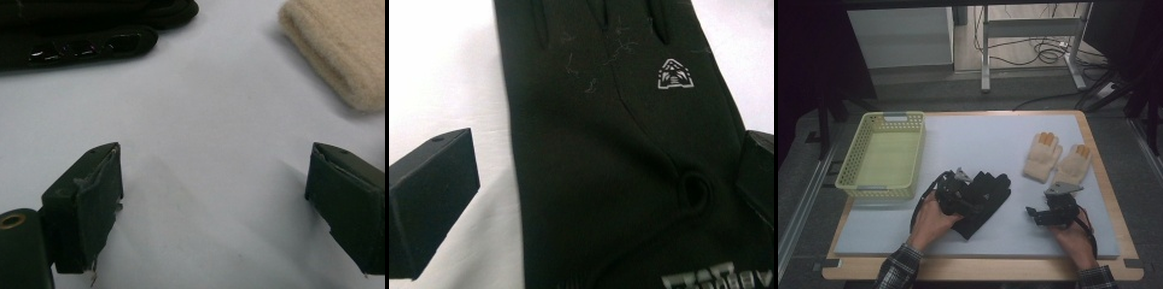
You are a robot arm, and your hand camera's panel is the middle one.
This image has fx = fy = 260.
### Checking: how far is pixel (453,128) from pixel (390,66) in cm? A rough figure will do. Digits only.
5

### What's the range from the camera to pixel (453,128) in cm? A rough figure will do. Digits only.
13

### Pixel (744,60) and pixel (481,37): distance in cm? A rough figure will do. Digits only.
16

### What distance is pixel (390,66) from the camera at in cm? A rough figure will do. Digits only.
14

